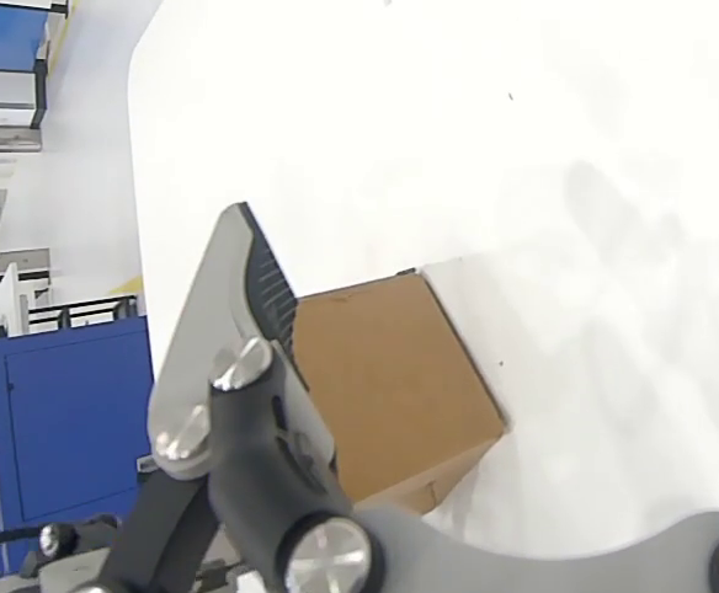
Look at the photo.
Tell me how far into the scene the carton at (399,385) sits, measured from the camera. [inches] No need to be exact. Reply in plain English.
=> Close to 10 inches.
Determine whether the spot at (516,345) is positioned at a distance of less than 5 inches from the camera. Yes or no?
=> no
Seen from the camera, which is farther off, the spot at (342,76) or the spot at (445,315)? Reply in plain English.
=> Probably the spot at (342,76).
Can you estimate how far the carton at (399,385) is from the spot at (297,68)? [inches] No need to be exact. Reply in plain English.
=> Somewhere around 9 inches.
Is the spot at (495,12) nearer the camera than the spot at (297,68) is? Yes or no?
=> yes
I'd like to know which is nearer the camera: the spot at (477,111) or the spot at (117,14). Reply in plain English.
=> The spot at (477,111), I think.
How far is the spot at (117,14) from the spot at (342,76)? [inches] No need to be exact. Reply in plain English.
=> Roughly 171 inches in a straight line.
